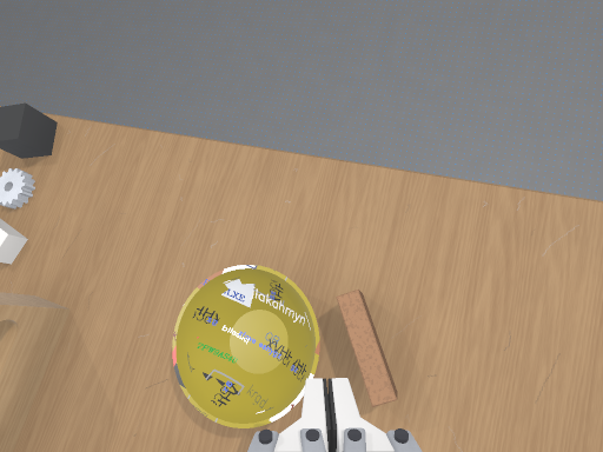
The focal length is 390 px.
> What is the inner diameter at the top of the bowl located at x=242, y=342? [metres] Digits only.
0.099
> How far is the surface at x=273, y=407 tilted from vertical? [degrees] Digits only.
35
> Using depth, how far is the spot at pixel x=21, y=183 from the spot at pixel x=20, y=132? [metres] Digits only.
0.049
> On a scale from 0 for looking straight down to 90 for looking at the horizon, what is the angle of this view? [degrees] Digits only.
20
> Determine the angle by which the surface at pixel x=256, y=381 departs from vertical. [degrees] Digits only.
47
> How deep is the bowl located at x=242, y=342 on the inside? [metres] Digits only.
0.031
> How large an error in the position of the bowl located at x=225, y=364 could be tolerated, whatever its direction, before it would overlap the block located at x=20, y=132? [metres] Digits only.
0.234
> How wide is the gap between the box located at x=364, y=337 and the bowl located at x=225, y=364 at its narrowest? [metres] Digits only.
0.016
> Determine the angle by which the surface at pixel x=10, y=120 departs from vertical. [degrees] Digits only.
90
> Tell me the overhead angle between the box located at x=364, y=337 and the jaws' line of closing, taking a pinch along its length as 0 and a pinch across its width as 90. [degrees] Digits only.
73
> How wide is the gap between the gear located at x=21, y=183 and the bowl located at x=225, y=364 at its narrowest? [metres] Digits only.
0.223
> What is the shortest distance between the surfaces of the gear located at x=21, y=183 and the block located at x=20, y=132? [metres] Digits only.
0.015
